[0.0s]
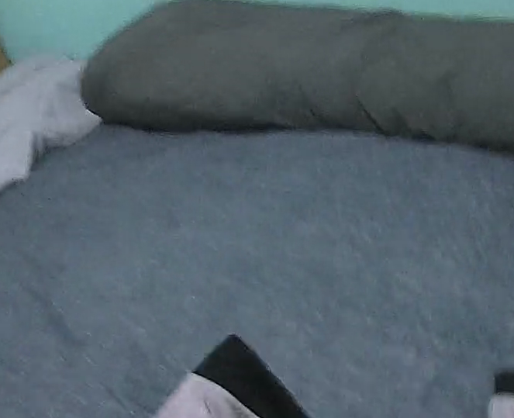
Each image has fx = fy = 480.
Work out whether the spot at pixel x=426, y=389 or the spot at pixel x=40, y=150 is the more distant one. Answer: the spot at pixel x=40, y=150
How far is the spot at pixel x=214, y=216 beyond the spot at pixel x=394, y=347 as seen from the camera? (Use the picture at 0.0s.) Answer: 262 mm
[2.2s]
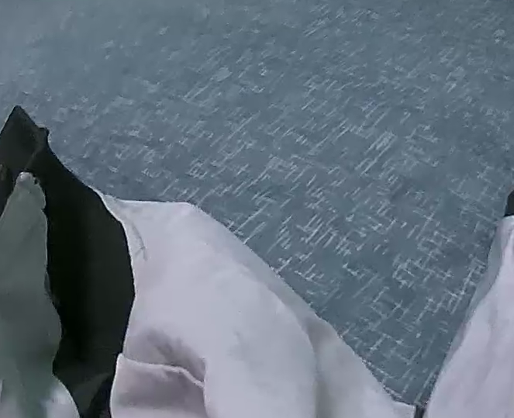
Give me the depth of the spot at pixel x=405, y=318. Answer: 230 mm
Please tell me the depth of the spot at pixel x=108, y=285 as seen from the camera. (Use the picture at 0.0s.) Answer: 675 mm
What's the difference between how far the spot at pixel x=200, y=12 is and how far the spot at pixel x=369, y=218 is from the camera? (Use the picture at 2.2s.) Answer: 194 mm
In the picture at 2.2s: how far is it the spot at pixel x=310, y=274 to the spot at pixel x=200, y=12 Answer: 342 mm
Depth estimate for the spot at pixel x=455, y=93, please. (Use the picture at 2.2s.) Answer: 370 mm
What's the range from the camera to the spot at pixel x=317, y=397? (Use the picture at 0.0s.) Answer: 449 mm
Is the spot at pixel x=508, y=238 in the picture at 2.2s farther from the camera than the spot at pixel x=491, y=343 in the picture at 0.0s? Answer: no
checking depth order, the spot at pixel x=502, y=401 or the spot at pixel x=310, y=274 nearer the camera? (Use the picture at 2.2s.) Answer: the spot at pixel x=502, y=401
